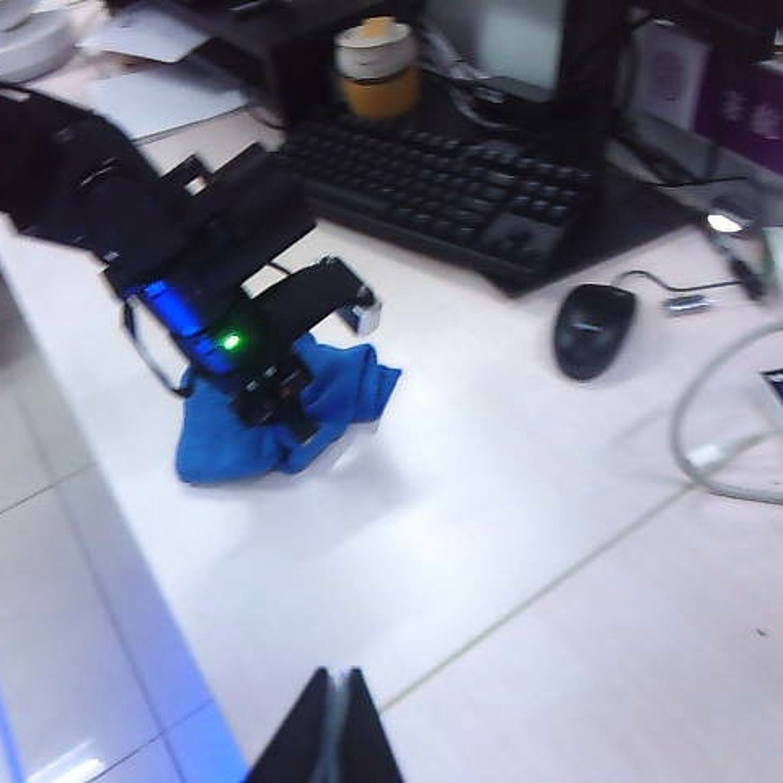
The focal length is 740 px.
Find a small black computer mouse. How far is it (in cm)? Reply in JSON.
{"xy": [592, 327], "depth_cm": 59.9}
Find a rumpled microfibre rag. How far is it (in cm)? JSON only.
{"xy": [230, 444], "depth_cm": 55.4}
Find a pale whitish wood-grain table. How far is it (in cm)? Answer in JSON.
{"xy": [527, 540], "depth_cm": 51.0}
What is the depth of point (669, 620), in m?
0.46
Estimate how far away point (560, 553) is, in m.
0.50
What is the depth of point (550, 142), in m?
0.75
